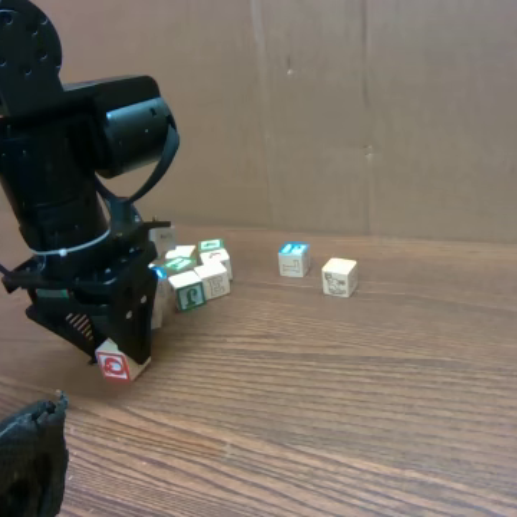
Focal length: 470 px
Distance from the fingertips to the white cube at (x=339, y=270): 399 mm.
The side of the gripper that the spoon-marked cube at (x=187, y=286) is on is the left.
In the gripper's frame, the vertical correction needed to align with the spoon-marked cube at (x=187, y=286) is 162 mm down.
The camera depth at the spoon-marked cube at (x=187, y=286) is 494 mm.
